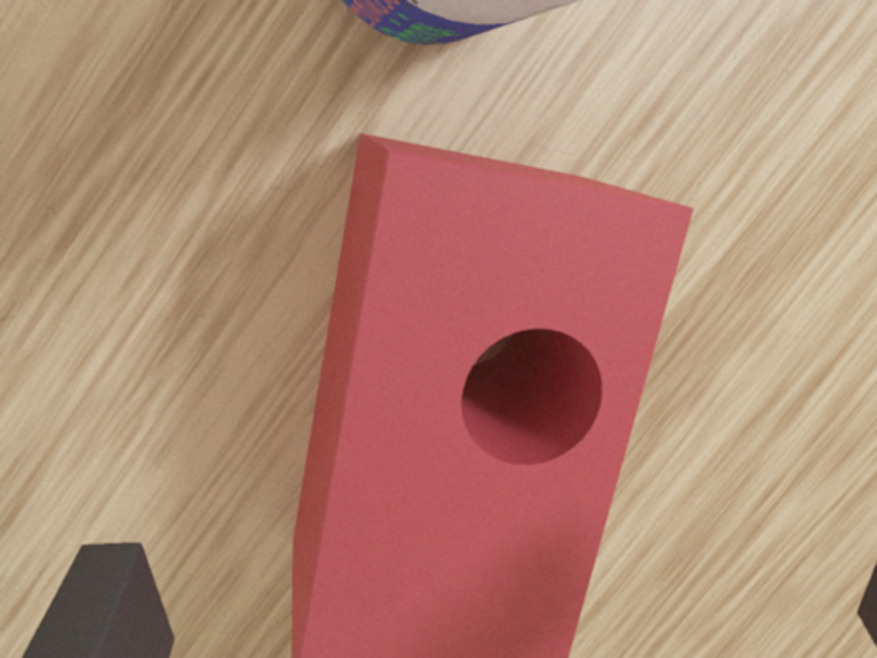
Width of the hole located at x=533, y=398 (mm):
29
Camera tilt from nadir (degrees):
19
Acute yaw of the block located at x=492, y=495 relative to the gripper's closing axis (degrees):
76
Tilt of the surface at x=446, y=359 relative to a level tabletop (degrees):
0
